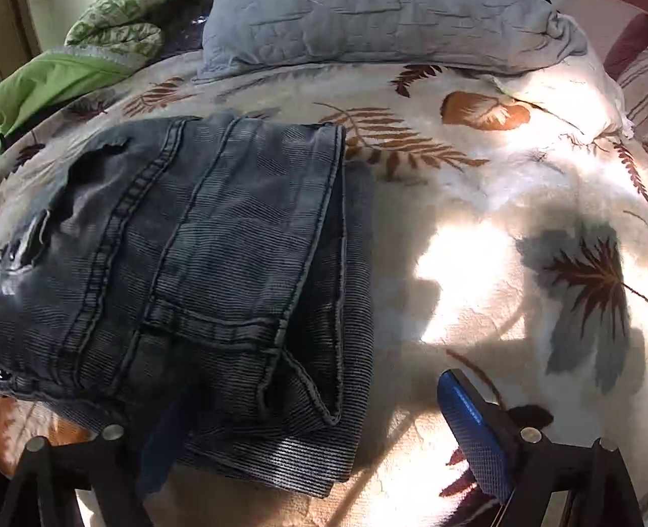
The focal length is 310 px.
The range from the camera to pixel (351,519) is 9.3 cm.
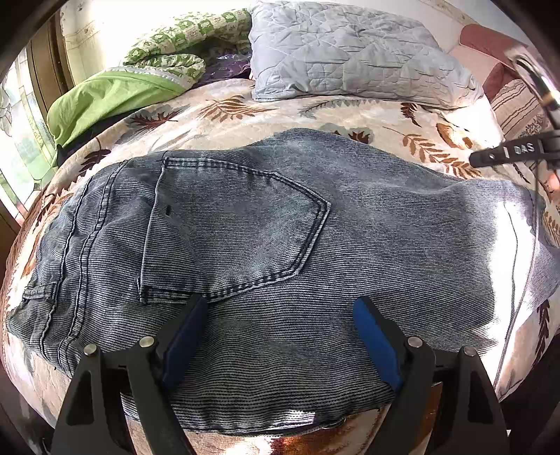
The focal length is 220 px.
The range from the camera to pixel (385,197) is 15.6 cm.
